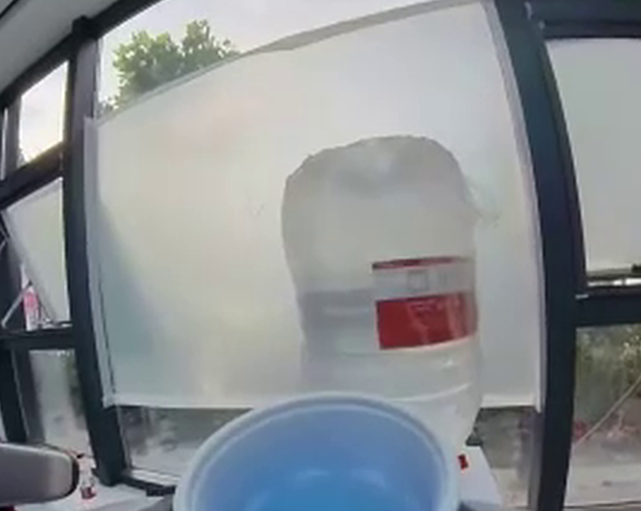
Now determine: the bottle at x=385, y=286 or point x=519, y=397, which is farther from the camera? As for the bottle at x=385, y=286 and point x=519, y=397, the farther away is point x=519, y=397.
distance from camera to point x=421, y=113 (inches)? The range from the camera to point x=421, y=113 is 40.4 inches.
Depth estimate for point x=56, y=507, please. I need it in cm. Looking through the camera, point x=56, y=507 is about 100.3 centimeters away.
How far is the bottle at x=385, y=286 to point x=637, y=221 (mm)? Measured in 3D, the distance from the bottle at x=385, y=286 to point x=637, y=221 is 917 millimeters.
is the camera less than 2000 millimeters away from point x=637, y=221 yep
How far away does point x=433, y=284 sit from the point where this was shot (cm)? Measured from the camera, point x=433, y=284 is 39.6 centimeters away.
